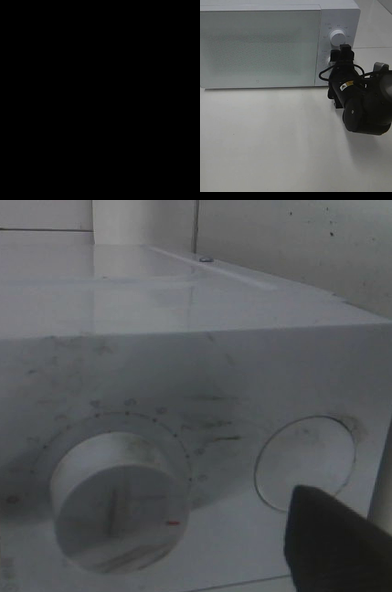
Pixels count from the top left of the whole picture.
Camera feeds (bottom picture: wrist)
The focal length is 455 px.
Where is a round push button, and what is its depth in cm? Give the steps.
Location: (304, 461)
Opposite edges: (254, 479), (355, 443)
Size in the image = sqrt((355 - 254)**2 + (479 - 443)**2) = 107 px
Actual size ~ 3.5 cm
Depth = focal length * actual size / size in the image = 455 * 3.5 / 107 = 14.9 cm
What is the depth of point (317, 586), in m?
0.104
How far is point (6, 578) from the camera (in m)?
0.139
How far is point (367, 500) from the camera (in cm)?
15.9
